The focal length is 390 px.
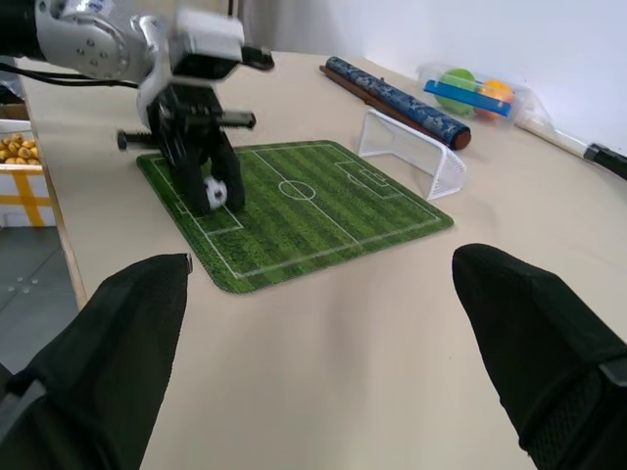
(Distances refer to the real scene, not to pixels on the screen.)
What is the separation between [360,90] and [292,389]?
2.061 ft

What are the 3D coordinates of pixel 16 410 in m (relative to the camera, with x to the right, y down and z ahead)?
(-0.039, 0.024, 0.051)

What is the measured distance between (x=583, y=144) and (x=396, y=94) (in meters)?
0.331

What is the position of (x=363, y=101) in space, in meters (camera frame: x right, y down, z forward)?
(0.103, -0.239, 0.695)

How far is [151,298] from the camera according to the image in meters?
0.077

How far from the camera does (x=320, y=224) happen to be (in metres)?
0.321

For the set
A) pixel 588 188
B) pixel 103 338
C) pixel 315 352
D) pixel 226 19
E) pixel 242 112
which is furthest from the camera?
pixel 588 188

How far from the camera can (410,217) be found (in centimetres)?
36.0

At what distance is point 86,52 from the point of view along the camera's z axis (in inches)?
12.74

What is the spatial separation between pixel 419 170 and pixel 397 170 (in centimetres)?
3.2

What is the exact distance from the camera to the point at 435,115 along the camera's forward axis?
1.896 ft

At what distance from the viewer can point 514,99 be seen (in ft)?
2.458

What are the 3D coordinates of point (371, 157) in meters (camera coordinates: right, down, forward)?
(0.079, -0.093, 0.470)

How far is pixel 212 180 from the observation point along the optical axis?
30.4cm

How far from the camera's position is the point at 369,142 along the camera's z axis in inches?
18.45

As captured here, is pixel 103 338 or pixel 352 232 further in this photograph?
pixel 352 232

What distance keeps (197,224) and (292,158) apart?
168mm

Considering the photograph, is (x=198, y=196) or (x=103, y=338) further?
(x=198, y=196)

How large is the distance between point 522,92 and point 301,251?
704 mm

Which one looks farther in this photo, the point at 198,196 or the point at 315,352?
the point at 198,196

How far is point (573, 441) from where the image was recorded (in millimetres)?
62

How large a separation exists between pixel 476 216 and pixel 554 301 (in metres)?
0.350

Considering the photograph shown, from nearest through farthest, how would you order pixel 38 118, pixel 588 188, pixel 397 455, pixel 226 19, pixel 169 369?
pixel 169 369
pixel 397 455
pixel 226 19
pixel 38 118
pixel 588 188
